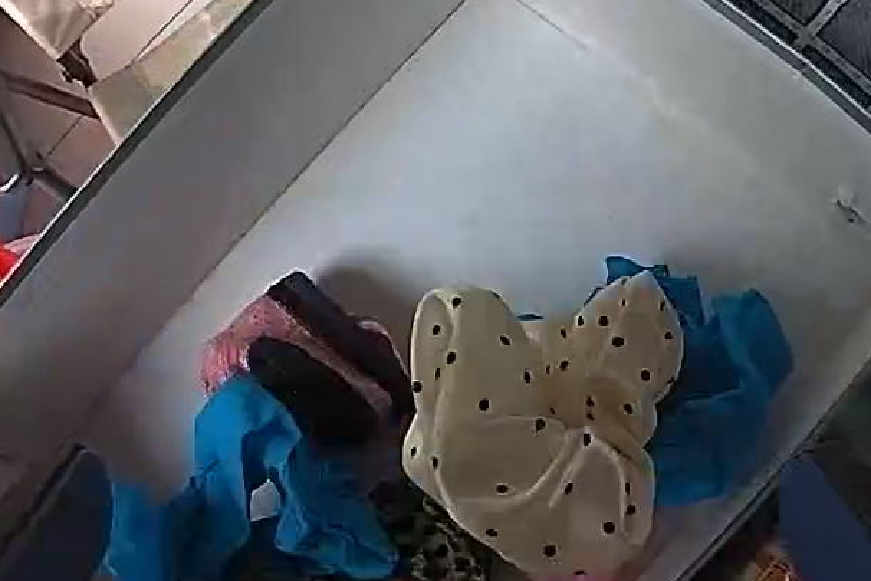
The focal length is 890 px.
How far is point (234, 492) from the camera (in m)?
0.26
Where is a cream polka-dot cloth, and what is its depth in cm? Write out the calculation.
Location: (533, 422)
Opposite edges: (531, 572), (547, 321)
Span in the image = √((547 - 531)² + (572 - 321)²) = 252 px
Real span ≈ 6.3 cm
Depth = focal length · real span / span in the image = 890 · 6.3 / 252 = 22.2 cm
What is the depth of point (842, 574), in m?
0.09
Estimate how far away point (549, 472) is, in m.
0.20
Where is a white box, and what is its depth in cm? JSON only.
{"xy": [470, 84], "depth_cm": 34.2}
